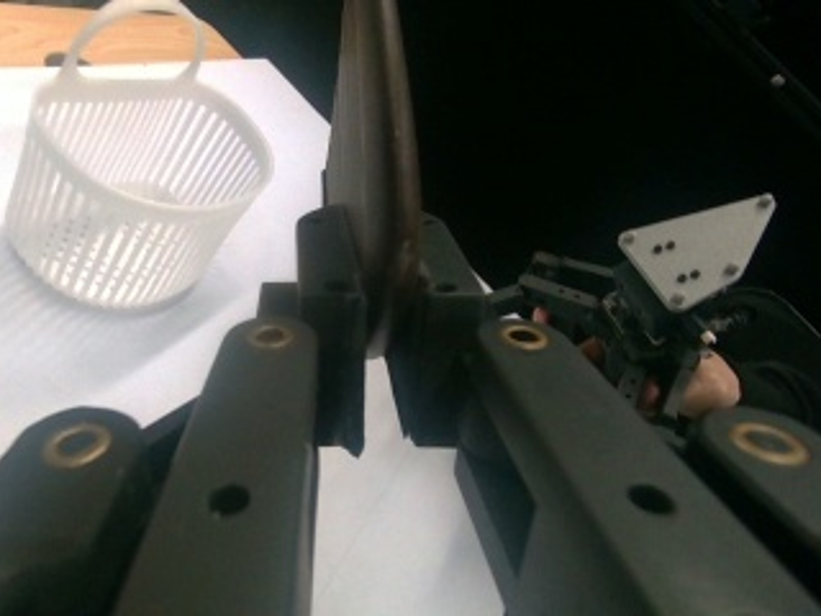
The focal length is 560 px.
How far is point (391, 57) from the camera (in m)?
0.084
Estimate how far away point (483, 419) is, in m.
0.081
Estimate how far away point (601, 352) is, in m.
0.345
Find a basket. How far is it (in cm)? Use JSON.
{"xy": [144, 160], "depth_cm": 36.5}
